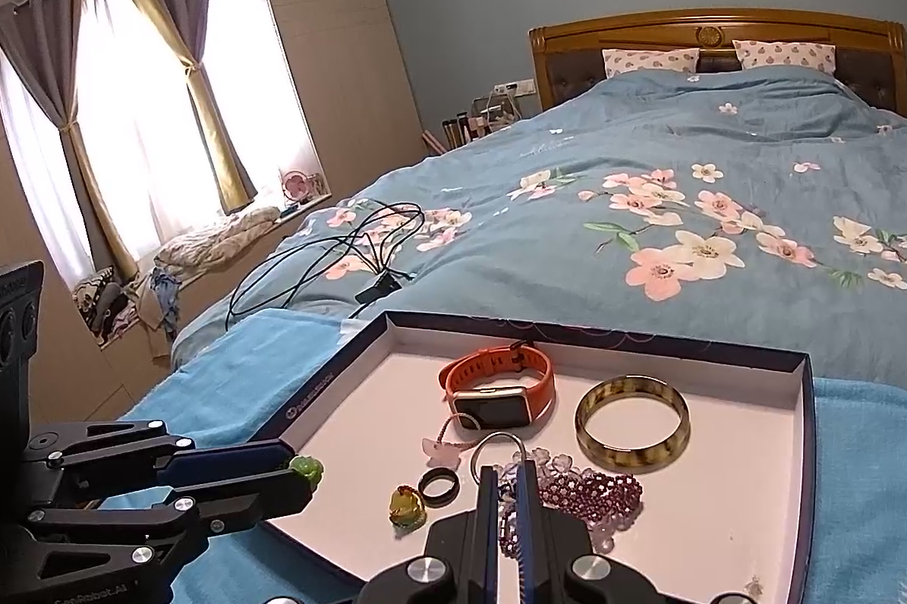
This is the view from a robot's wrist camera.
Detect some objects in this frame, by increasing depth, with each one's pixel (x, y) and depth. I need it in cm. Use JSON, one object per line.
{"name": "tortoiseshell bangle", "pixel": [662, 454], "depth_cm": 22.1}
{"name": "orange smartwatch", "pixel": [505, 407], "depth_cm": 25.9}
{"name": "pink flower charm", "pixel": [660, 275], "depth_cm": 46.9}
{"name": "pink flower charm", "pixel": [788, 250], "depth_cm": 50.7}
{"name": "floral pillow", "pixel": [751, 54], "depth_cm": 136.1}
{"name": "floral pillow", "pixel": [617, 61], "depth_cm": 170.2}

